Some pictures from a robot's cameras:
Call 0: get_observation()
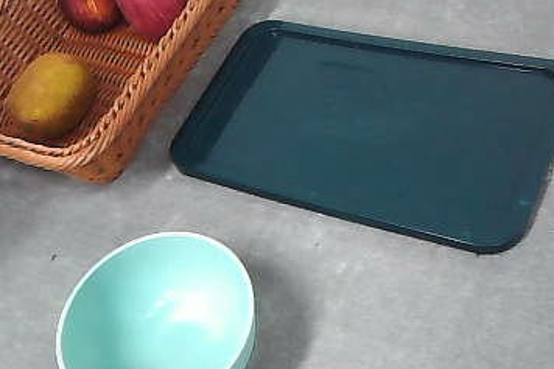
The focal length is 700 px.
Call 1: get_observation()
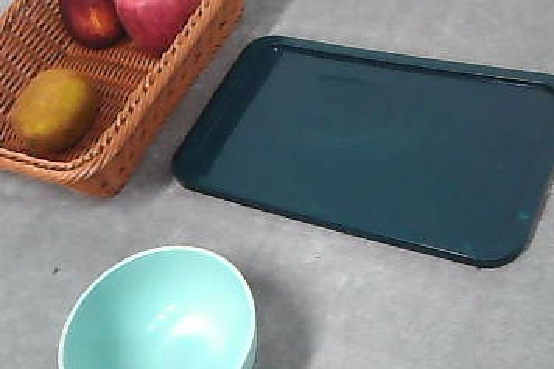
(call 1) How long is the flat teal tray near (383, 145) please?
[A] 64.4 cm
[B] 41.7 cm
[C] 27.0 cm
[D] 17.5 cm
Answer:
C
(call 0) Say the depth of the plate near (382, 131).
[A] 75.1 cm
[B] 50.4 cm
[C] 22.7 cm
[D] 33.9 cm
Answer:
B
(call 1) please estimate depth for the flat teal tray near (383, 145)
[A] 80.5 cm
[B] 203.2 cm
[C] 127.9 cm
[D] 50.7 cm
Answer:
D
